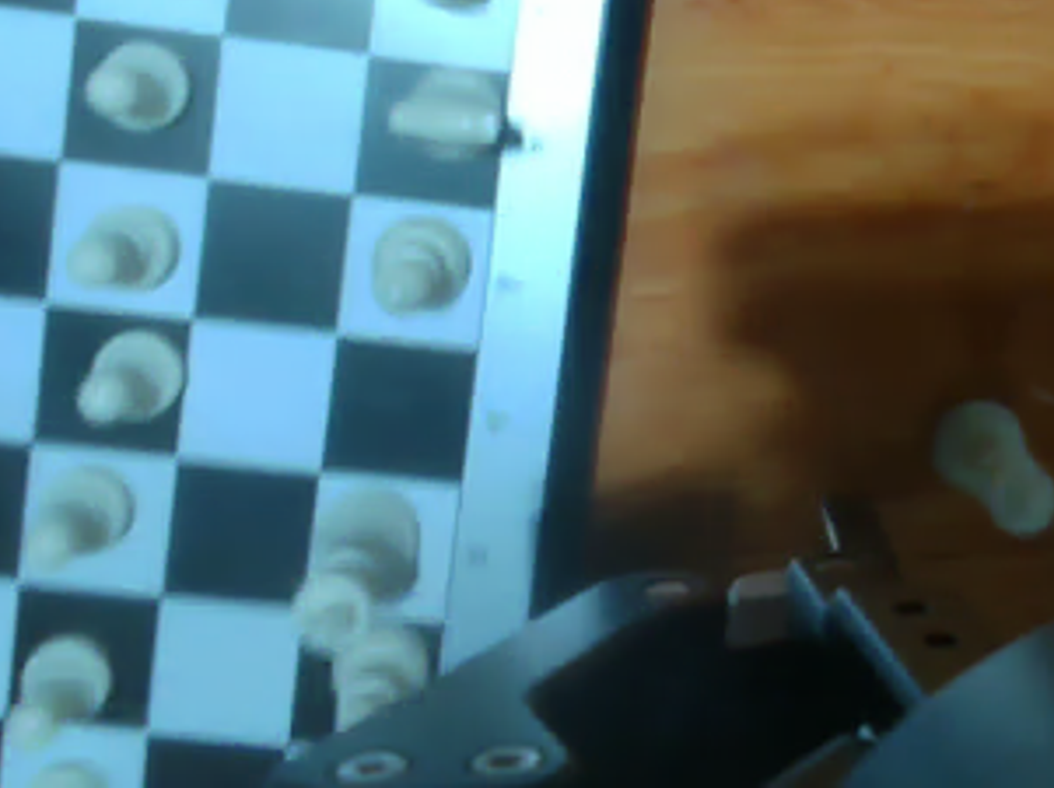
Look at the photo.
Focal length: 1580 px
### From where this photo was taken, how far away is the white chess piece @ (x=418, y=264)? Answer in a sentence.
The depth at the white chess piece @ (x=418, y=264) is 0.249 meters.

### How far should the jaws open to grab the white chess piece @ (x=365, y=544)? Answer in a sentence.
To fit around the white chess piece @ (x=365, y=544), the fingers should spread 0.017 meters.

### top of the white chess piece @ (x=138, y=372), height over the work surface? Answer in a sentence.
The top of the white chess piece @ (x=138, y=372) is 0.034 meters above the work surface.

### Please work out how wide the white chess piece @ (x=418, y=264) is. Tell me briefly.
The white chess piece @ (x=418, y=264) measures 0.015 meters across.

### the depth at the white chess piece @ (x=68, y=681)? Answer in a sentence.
Looking through the camera, the white chess piece @ (x=68, y=681) is about 0.252 meters away.

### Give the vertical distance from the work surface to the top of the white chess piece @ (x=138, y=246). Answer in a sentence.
Measured up from the work surface, the highest point of the white chess piece @ (x=138, y=246) is at 0.023 meters.

